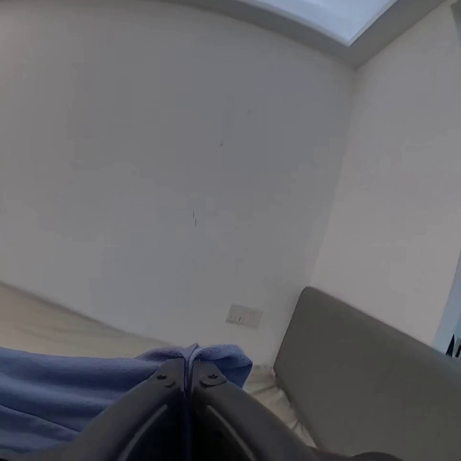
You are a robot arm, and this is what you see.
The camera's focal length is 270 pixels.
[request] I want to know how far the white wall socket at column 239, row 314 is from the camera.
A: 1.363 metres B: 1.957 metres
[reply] A: 1.363 metres
